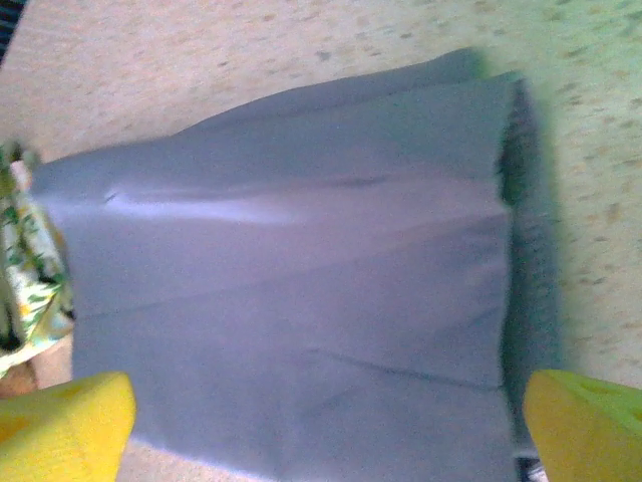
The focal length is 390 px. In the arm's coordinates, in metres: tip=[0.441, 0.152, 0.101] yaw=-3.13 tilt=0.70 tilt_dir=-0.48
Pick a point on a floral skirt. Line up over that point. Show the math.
Floral skirt: pixel (25, 262)
Spot straight below the gripper: (450, 303)
Offset right in the picture ≈ -0.384 m
Offset up in the picture ≈ -0.019 m (as if seen from straight overhead; perspective puts the point's pixel above the landing spot)
Picture right, in the arm's axes = (cos(yaw), sin(yaw)) = (cos(-3.13), sin(-3.13)) = (-1.000, -0.012)
Picture up, in the arm's axes = (-sin(yaw), cos(yaw)) = (0.012, -1.000)
Move = offset right × picture right + offset up × picture up = -0.384 × (-1.000, -0.012) + (-0.019) × (0.012, -1.000) = (0.384, 0.024) m
New position = tip + move = (0.441, 0.152) + (0.384, 0.024) = (0.825, 0.176) m
Length of the move = √(0.384² + 0.024²) = 0.385 m
Lined up to begin with (within 0.02 m)? 0.385 ≥ 0.02, so no
